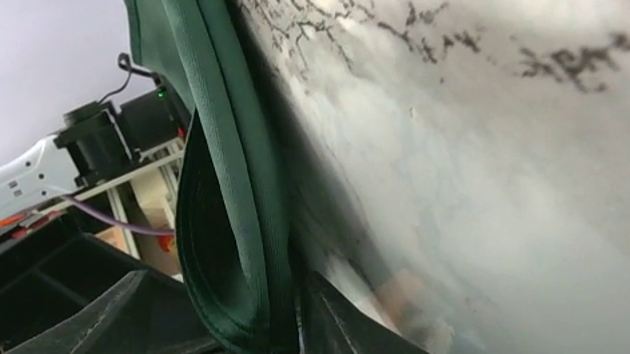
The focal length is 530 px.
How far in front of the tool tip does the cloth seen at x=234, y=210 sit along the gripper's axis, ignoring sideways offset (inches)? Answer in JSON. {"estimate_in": 0.4}
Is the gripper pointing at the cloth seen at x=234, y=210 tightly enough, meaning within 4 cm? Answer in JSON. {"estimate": true}
